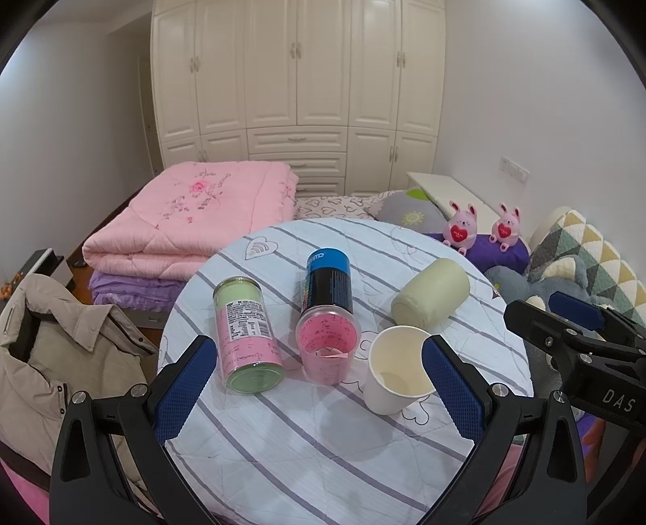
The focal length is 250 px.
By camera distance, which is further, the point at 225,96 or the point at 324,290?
the point at 225,96

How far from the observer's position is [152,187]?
1142mm

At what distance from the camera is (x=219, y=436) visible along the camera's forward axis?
0.198 meters

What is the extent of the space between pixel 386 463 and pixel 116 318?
63.3 cm

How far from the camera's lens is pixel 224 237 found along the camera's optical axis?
0.806 m

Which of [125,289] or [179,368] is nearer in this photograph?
[179,368]

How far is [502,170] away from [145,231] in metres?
1.828

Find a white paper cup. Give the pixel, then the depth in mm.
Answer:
(393, 370), 257 mm

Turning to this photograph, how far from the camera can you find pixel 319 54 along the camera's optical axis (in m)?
1.327

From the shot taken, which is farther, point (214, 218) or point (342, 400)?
point (214, 218)

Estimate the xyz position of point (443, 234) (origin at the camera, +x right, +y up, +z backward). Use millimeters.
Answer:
(412, 102, -740)

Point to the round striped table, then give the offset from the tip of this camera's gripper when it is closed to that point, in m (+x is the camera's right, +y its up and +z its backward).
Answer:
(323, 452), offset (0.006, -0.148, -0.064)

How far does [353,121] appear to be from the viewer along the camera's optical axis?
1684 millimetres

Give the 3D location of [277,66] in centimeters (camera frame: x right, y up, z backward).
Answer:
(-29.0, 145.0, -137.5)

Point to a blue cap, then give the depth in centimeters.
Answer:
(328, 259), 33.7 centimeters

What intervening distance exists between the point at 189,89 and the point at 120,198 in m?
1.704

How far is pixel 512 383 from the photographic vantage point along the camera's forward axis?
23.0 centimetres

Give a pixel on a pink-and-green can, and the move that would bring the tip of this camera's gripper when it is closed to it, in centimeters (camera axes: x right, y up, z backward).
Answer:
[246, 335], offset (-7.1, -3.5, -10.5)

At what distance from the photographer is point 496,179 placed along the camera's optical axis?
115.7cm

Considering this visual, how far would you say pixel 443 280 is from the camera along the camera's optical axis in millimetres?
297

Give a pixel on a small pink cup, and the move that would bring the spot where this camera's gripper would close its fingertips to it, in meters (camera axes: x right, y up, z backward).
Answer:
(327,347), offset (0.012, -0.065, -0.165)

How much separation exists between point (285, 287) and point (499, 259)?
753mm

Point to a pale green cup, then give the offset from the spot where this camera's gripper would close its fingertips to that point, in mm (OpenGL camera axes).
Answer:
[430,299], offset (138, -6, -153)
